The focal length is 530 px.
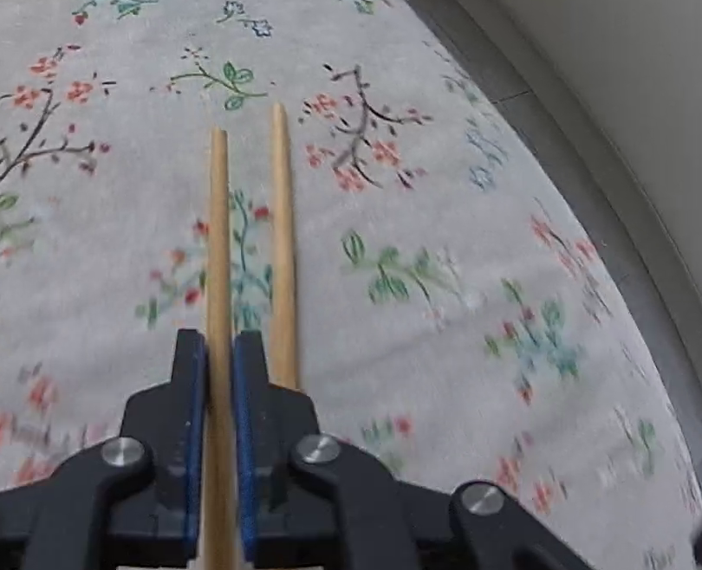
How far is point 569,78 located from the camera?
2.067 feet

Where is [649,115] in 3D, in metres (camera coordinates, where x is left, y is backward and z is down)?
(-0.375, -0.552, -0.182)

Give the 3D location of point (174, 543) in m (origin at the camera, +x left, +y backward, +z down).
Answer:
(0.023, -0.068, 0.038)

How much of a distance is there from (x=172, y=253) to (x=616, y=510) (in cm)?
18.8

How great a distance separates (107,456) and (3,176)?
11.5 cm

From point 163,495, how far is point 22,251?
0.102 metres

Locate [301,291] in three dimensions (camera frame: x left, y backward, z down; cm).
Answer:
(1.5, -16.4, 0.2)

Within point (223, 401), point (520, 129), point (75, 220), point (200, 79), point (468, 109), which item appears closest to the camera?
point (223, 401)

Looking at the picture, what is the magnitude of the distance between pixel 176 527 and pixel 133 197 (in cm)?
11.4

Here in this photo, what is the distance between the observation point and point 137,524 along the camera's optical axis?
6.8 centimetres

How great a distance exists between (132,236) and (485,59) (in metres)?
0.708

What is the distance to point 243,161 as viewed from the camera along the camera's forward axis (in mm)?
171

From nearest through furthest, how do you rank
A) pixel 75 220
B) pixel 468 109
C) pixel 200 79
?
pixel 75 220 < pixel 200 79 < pixel 468 109

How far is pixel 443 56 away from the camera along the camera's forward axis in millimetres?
230

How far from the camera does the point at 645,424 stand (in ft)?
0.625

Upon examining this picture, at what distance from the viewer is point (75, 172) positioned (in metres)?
0.149

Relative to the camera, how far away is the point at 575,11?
0.567 m

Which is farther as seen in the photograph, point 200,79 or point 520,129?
point 520,129

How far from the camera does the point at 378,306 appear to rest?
171 mm

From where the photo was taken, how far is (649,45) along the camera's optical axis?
19.90 inches

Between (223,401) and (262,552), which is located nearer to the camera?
(262,552)

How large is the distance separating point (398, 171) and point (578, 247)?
0.092 m

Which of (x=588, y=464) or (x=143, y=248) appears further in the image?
(x=588, y=464)
